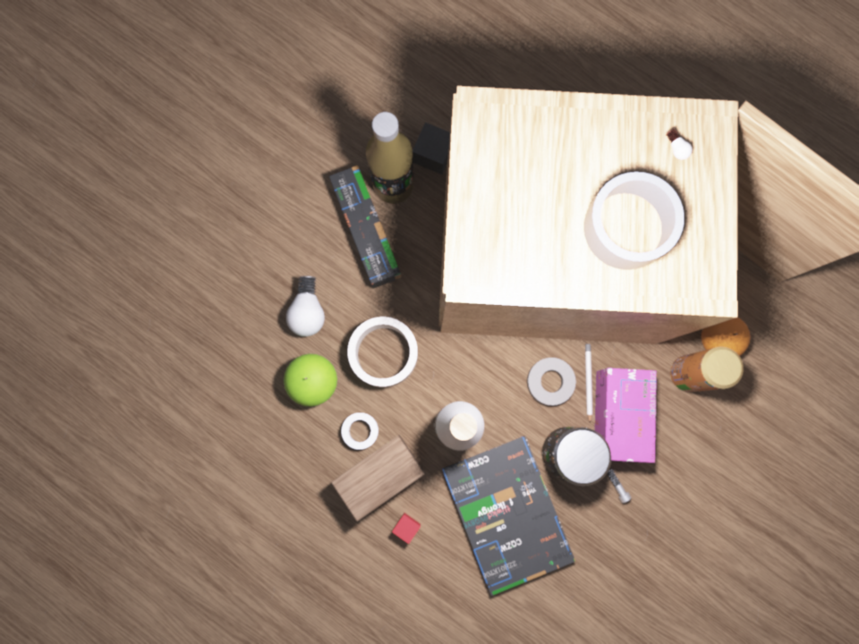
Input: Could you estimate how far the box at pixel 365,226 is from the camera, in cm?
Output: about 108.8 cm
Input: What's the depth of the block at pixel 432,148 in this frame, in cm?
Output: about 109.4 cm
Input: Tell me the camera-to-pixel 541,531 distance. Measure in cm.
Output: about 105.9 cm
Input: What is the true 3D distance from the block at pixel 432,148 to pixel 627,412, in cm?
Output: about 45.5 cm
